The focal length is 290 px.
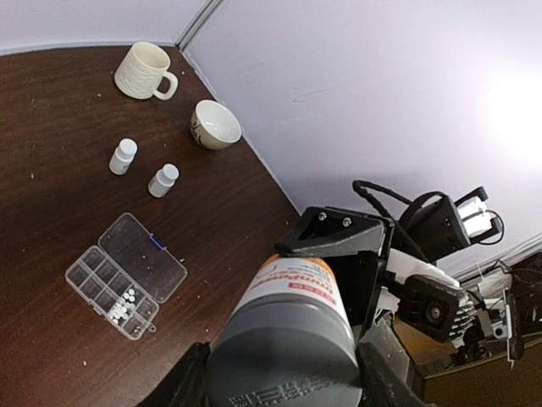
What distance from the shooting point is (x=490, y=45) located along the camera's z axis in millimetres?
437

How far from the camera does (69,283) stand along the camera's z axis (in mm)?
289

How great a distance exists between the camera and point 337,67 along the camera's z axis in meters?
0.621

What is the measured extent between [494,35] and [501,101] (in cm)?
15.4

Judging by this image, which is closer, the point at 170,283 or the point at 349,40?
the point at 170,283

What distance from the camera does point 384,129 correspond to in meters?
0.630

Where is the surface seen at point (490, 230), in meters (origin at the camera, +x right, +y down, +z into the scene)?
(0.381, 0.032, 0.416)

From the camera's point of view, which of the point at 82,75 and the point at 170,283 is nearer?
the point at 170,283

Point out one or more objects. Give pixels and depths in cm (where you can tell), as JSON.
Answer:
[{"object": "bowl", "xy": [216, 126]}, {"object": "clear box", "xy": [89, 275]}, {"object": "mug", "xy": [146, 71], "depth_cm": 46.5}, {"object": "grey cap", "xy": [284, 357], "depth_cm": 7.4}]

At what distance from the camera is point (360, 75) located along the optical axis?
60.6 cm

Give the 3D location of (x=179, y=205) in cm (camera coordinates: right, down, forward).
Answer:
(-17.7, -1.2, 48.4)

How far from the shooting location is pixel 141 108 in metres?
0.515

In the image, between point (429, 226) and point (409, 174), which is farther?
point (409, 174)

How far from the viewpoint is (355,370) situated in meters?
0.074

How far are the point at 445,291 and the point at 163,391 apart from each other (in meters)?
0.166

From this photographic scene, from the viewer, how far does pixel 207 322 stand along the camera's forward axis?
0.416 m

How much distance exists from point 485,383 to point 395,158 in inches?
105.30

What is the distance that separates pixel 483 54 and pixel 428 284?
1.990 feet
